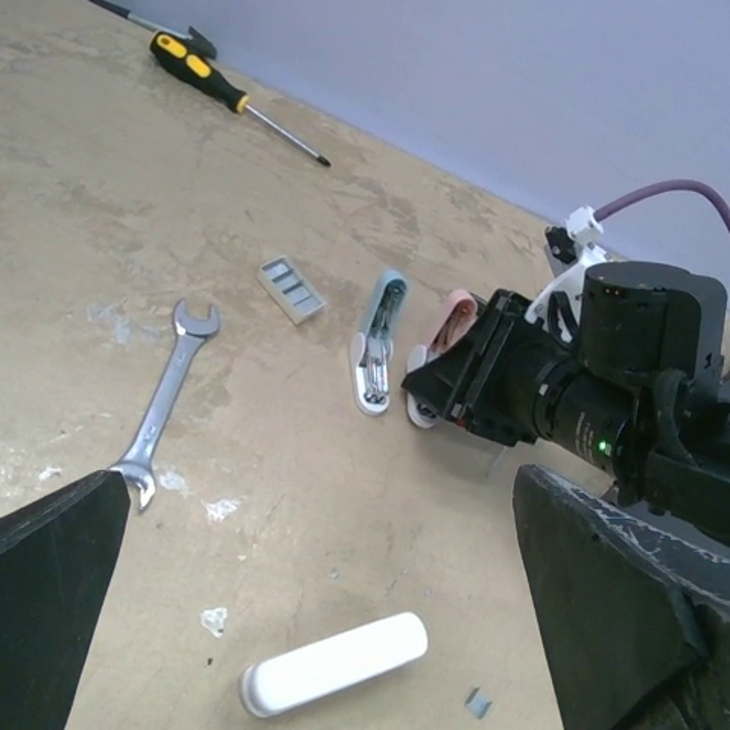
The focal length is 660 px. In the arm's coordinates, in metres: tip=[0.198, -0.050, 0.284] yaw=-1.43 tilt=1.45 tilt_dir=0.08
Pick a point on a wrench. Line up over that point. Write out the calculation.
Wrench: pixel (195, 330)
Spot straight below the gripper: (130, 678)
Gap right in the image: about 0.002 m
Gap up in the image: about 0.234 m
Image right, in the arm's axes = (cos(yaw), sin(yaw)) = (cos(-1.43), sin(-1.43)) = (0.140, -0.990)
Image up, in the arm's axes = (-sin(yaw), cos(yaw)) = (0.990, 0.140)
Move = gap right * image right + gap up * image up = 0.002 * (0.140, -0.990) + 0.234 * (0.990, 0.140) = (0.232, 0.031) m
Goal = tip + move = (0.198, -0.050) + (0.232, 0.031) = (0.430, -0.019) m
Length of the move = sqrt(0.232^2 + 0.031^2) = 0.234 m
Lined up before moving (within 0.02 m)? 0.234 >= 0.02, so no
